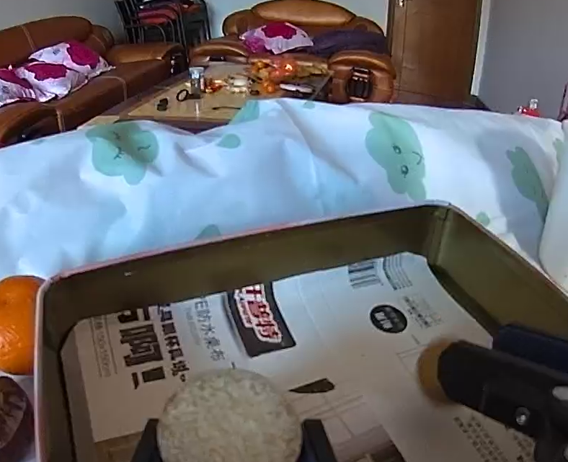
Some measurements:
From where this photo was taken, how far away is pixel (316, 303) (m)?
0.210 m

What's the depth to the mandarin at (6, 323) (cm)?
15.4 cm

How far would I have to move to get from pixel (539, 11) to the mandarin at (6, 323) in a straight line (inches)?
143.9 in

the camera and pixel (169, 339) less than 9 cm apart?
no

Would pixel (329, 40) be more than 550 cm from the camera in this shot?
no

